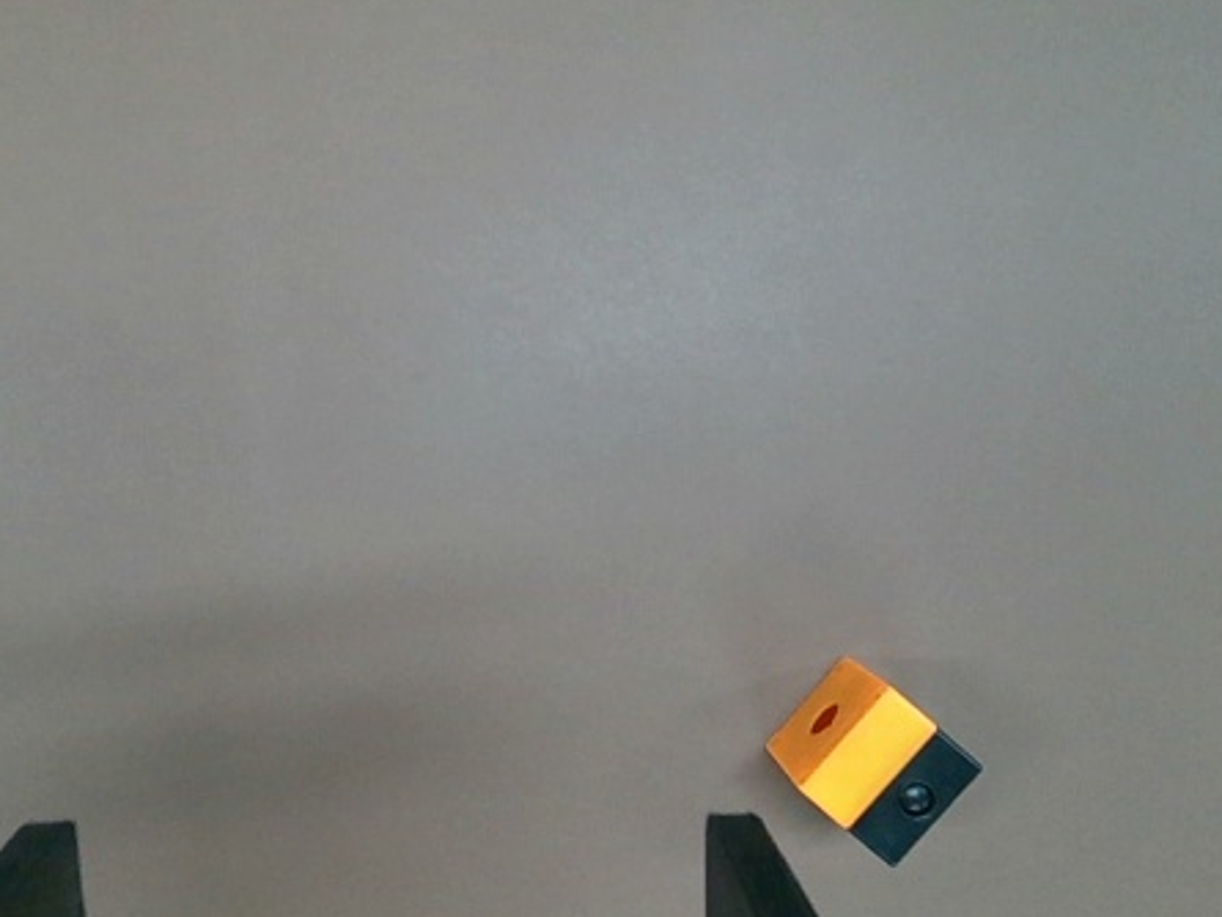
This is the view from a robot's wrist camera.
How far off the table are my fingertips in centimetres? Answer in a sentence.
To bring its tips level with the table, the hand must descend 45.4 cm.
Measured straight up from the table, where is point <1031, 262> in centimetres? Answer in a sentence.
Point <1031, 262> is 0.0 cm above the table.
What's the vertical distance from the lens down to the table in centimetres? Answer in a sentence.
The camera is 61.5 cm above the table.
